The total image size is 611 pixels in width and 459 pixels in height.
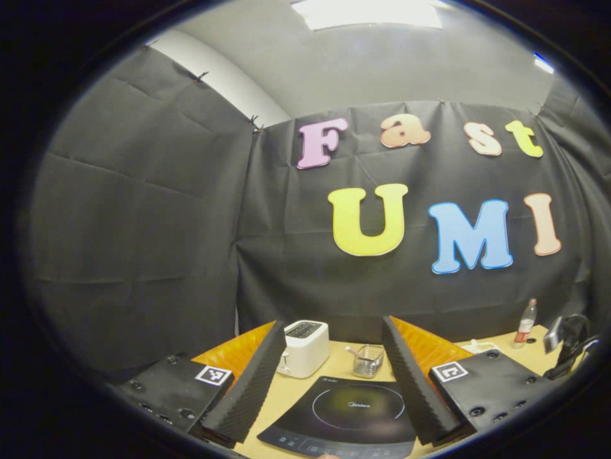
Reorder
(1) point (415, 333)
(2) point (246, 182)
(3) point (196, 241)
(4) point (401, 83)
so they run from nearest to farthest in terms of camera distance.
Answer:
(1) point (415, 333), (3) point (196, 241), (2) point (246, 182), (4) point (401, 83)

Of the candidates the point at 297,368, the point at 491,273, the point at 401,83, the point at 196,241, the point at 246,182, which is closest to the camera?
the point at 297,368

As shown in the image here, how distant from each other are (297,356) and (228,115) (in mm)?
1657

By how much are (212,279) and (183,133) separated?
0.917 m

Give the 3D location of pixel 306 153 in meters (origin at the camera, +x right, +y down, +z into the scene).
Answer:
(-0.003, -0.508, 1.136)

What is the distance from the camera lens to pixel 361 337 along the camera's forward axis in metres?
0.760

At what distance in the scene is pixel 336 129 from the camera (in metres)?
1.091

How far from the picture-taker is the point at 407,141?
851mm

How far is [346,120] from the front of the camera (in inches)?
42.46

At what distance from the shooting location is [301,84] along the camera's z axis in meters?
2.134

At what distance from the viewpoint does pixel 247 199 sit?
1207 mm

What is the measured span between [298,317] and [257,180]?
0.932m

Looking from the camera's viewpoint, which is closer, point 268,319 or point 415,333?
point 415,333

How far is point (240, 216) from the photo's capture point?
1.194 metres

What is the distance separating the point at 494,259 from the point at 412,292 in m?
0.405

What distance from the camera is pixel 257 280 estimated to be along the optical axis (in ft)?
3.442

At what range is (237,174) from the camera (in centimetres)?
122.9

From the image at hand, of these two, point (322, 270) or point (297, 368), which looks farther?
point (322, 270)

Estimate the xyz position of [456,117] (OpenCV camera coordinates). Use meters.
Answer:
(0.810, -0.721, 0.728)

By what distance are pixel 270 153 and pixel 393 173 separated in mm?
818

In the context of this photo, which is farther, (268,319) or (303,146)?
(303,146)

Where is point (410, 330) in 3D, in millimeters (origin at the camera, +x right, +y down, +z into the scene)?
(70, 79, 109)

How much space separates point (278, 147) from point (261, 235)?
67.9 cm
